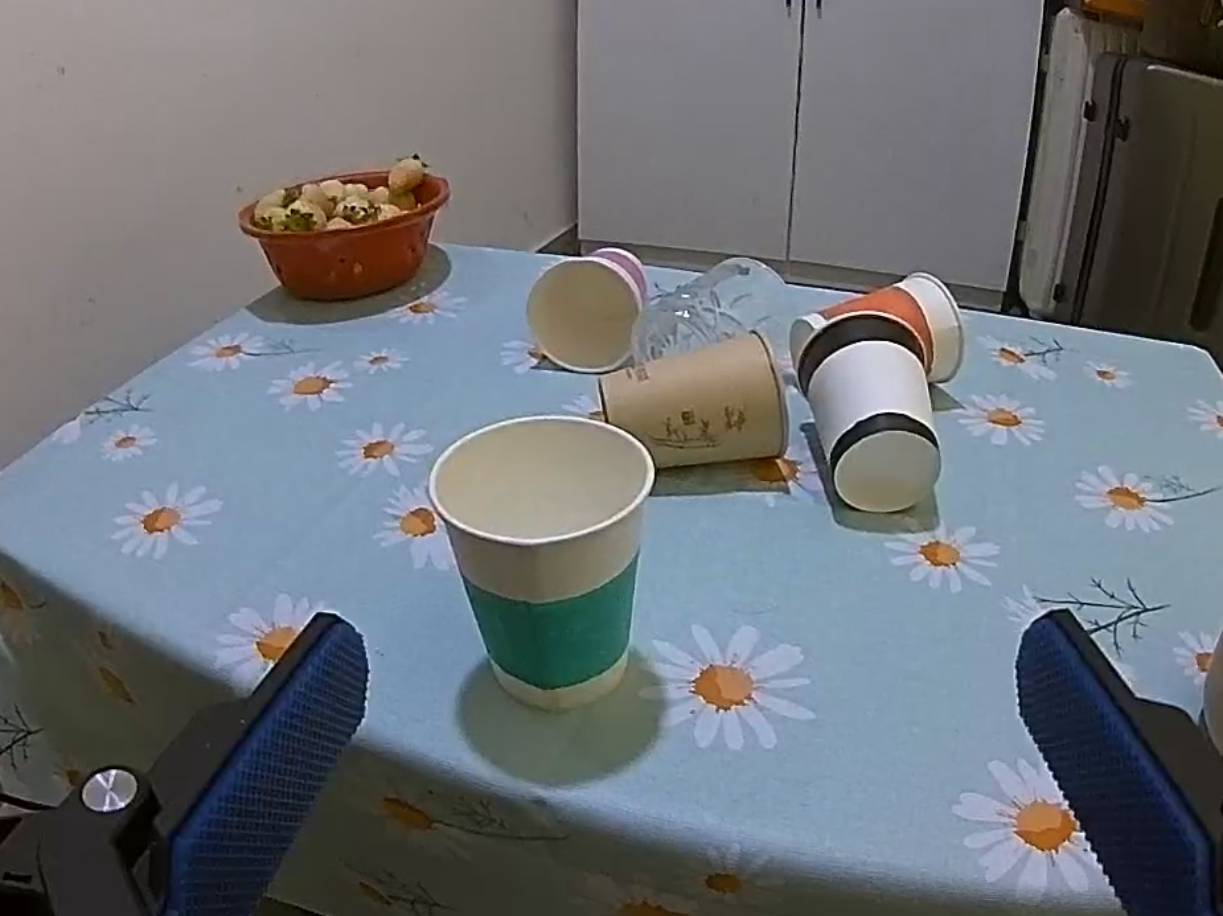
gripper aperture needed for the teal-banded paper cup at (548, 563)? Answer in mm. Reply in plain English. The physical width of the teal-banded paper cup at (548, 563) comes out to 62 millimetres.
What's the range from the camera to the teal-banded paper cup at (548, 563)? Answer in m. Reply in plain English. The z-distance from the camera to the teal-banded paper cup at (548, 563) is 0.243 metres.
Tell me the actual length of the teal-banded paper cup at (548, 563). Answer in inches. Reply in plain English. From one end to the other, the teal-banded paper cup at (548, 563) is roughly 4.1 inches.
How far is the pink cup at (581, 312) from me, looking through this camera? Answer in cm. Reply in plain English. The distance from the camera to the pink cup at (581, 312) is 51.3 centimetres.
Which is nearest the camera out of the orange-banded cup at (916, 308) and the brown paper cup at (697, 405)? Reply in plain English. Between the brown paper cup at (697, 405) and the orange-banded cup at (916, 308), the nearer to the camera turns out to be the brown paper cup.
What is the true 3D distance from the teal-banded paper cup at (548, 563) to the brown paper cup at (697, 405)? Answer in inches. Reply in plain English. The distance separating the teal-banded paper cup at (548, 563) and the brown paper cup at (697, 405) is roughly 6.7 inches.
